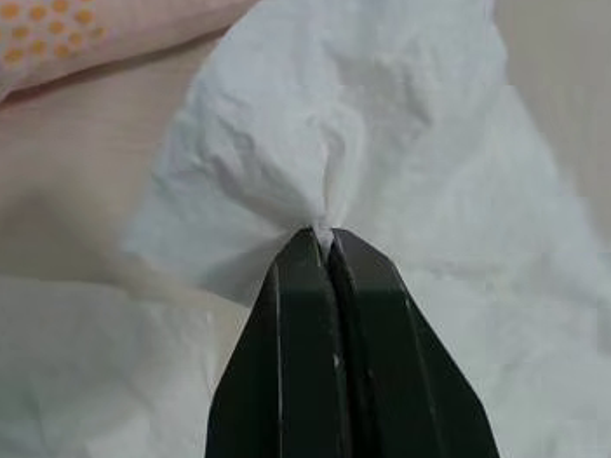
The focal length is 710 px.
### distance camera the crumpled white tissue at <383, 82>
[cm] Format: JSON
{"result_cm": 12.0}

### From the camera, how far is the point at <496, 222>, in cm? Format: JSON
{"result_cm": 14.1}

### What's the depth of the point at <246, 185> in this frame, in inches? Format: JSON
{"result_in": 4.3}

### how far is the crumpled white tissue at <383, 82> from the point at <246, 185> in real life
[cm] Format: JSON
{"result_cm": 3.1}

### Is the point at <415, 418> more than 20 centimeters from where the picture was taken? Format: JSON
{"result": false}

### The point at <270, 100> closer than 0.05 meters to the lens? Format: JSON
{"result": false}

